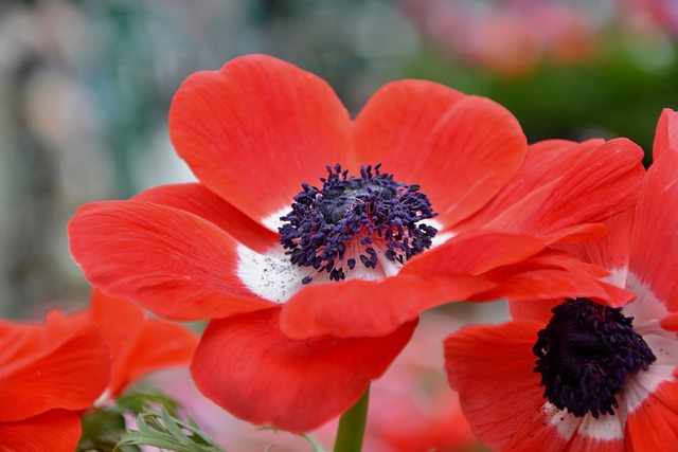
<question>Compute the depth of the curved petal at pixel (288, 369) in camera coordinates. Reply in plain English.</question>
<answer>It's 8.2 inches away.</answer>
